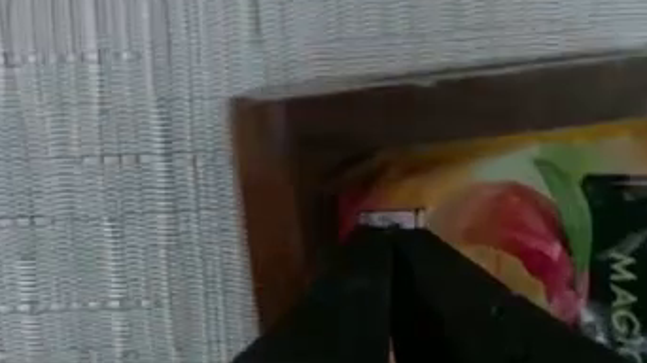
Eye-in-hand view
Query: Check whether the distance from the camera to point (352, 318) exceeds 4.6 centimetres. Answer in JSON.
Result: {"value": true}
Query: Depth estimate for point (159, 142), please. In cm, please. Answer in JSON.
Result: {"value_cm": 13.1}
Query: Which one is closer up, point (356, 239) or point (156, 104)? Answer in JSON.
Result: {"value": "point (356, 239)"}
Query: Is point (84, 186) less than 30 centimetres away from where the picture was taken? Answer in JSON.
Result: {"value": true}
